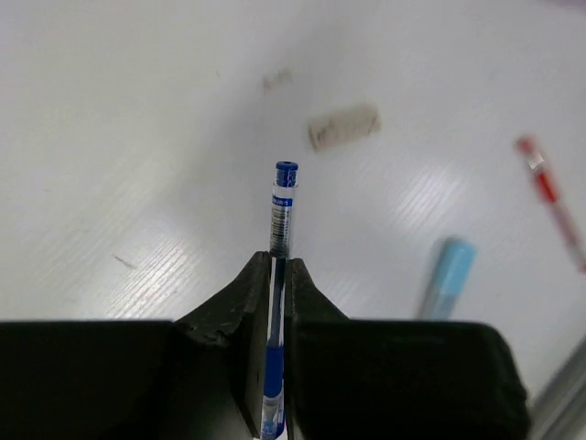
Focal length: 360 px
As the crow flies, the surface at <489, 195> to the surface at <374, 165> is one hundred fourteen millimetres.
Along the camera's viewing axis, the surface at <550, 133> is three hundred twenty-four millimetres out.
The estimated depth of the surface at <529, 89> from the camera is three hundred fourteen millimetres.
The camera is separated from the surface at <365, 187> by two hundred ninety-three millimetres.
